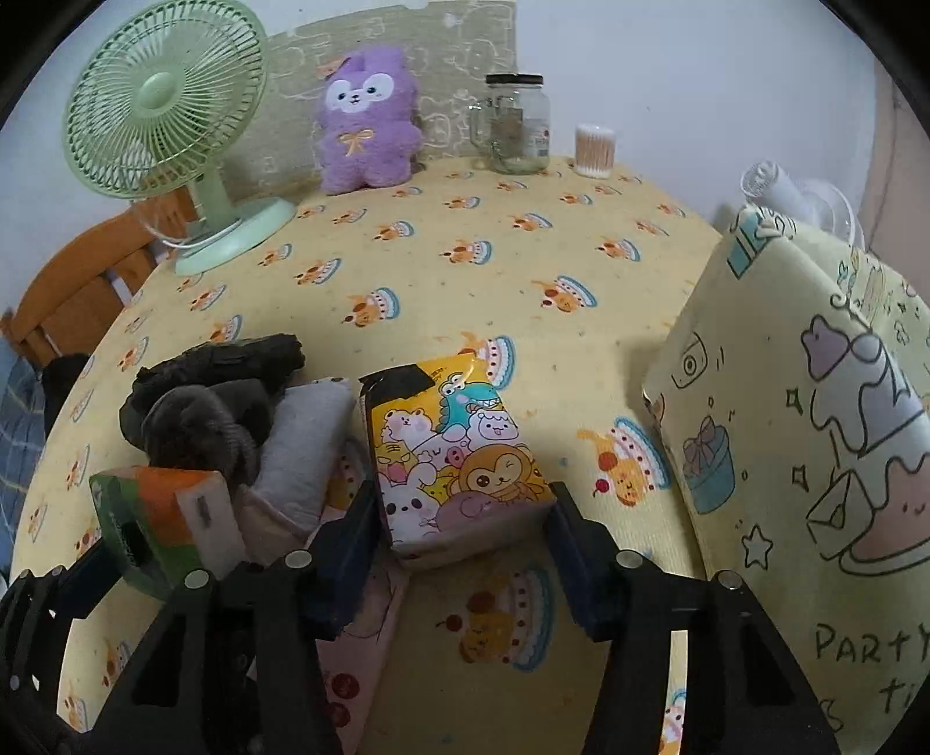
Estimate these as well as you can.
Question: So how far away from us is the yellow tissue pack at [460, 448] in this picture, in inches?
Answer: about 4.4 in

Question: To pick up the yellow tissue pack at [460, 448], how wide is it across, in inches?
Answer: about 1.8 in

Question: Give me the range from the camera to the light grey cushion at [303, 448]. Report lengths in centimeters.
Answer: about 12.7 cm

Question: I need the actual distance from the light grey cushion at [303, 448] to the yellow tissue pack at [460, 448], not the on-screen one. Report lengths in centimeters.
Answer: about 6.3 cm

